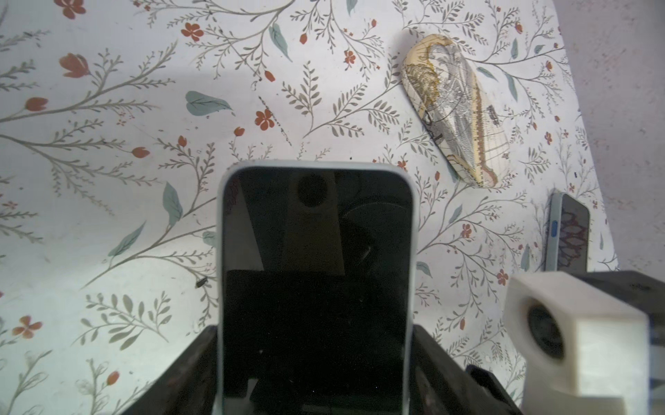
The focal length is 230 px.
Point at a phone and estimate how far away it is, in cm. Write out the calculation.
Position in the image: (317, 231)
Edge pixels: (220, 287), (413, 290)
Span in pixels = sqrt((413 - 220)^2 + (290 - 287)^2) = 193 px
Actual span: about 6.7 cm
Distance = focal length * actual span / span in pixels = 230 * 6.7 / 193 = 8.0 cm
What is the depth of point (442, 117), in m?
0.223
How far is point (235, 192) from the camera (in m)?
0.078
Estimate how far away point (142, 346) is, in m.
0.150
